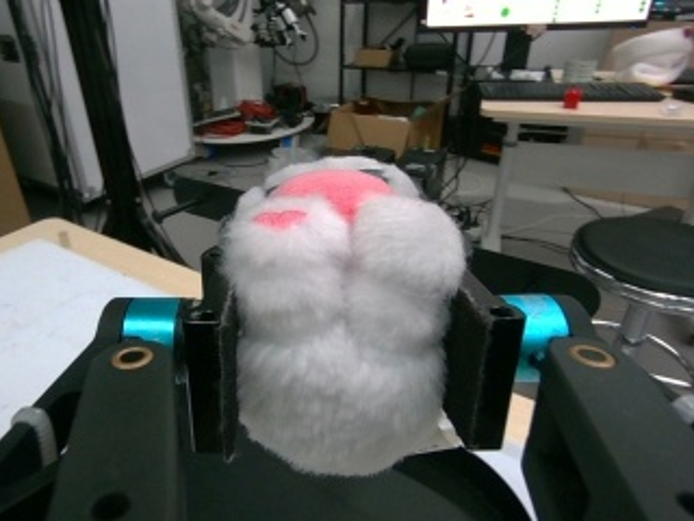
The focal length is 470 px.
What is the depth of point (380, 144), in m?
2.523
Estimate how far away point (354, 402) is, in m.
0.082
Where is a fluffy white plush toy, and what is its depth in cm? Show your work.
Location: (343, 250)
Opposite edges: (242, 328), (446, 305)
Span in pixels = √((446 - 242)² + (328 - 305)²) = 205 px
True span ≈ 3.8 cm
Distance from the camera = focal length × true span / span in pixels = 470 × 3.8 / 205 = 8.7 cm
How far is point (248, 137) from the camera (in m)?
2.896
